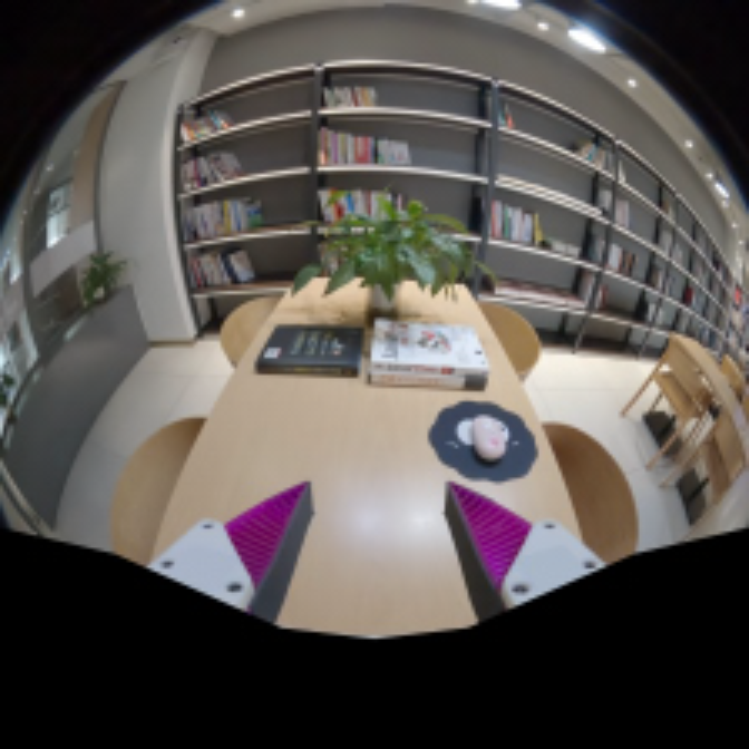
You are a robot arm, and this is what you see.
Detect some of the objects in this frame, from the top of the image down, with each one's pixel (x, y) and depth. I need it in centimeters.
white book: [399, 155], 153.3 cm
white book: [239, 262], 197.4 cm
wooden chair: [242, 326], 98.0 cm
wooden chair: [513, 332], 100.0 cm
white book: [399, 346], 67.4 cm
black book: [292, 349], 68.6 cm
white book: [389, 379], 63.5 cm
dark mouse pad: [449, 433], 53.5 cm
pink computer mouse: [489, 436], 49.0 cm
wooden table: [379, 556], 35.0 cm

